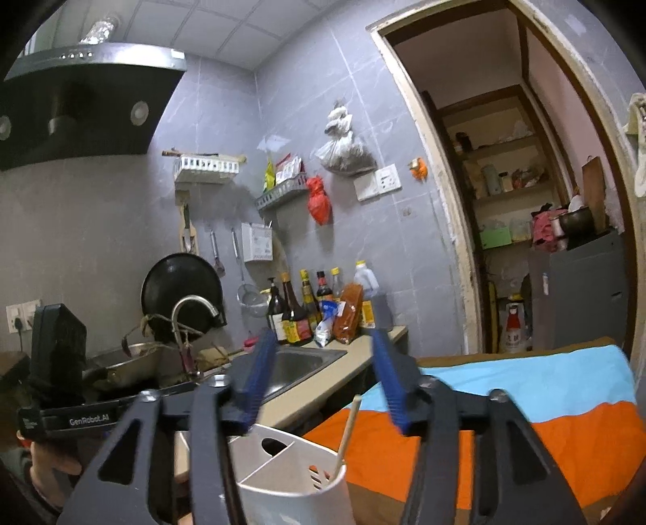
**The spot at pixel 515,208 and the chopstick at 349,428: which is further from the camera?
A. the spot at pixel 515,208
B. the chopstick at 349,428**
A.

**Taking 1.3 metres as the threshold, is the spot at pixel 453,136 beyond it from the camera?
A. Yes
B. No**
A.

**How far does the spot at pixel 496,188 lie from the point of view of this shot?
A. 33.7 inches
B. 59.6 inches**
B.

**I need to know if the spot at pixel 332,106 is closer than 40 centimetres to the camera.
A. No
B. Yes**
A.

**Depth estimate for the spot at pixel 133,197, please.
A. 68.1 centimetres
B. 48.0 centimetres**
A.

